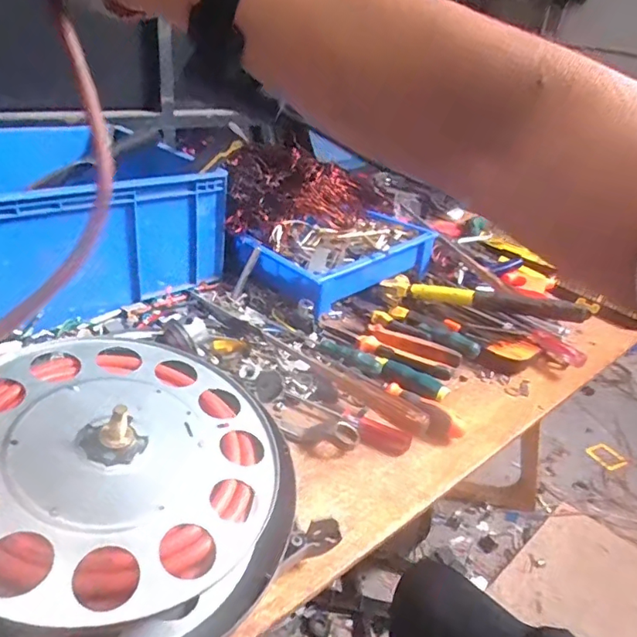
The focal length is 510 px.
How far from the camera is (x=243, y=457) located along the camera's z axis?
1.421 feet

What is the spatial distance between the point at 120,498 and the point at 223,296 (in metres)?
0.447

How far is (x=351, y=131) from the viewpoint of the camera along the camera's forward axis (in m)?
0.296

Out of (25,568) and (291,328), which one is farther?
(291,328)

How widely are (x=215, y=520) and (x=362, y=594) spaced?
3.110 feet

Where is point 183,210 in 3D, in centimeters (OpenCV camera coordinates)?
(-19.2, -15.3, 72.3)

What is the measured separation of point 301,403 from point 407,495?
0.166 meters

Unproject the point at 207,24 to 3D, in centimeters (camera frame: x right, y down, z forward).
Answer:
(-6.6, -17.4, 30.1)

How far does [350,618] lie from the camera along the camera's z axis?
112.9 cm

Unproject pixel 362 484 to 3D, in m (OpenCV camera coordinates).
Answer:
(0.045, 0.169, 0.518)

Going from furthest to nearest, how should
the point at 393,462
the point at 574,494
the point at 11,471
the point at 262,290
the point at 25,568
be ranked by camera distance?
the point at 574,494 > the point at 262,290 > the point at 393,462 > the point at 11,471 > the point at 25,568

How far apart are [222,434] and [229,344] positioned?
22.7 cm

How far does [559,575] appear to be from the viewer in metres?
1.291

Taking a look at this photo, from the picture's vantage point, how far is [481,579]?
1.244 meters

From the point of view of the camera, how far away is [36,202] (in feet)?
1.877

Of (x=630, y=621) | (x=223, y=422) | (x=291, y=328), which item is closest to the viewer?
(x=223, y=422)

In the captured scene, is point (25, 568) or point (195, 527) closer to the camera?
point (25, 568)

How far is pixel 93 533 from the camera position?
13.36 inches

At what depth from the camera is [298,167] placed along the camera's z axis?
0.857 meters

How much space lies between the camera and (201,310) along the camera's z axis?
733mm

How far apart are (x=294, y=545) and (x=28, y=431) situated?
8.68 inches

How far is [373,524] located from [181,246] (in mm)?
474

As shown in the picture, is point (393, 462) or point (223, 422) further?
point (393, 462)
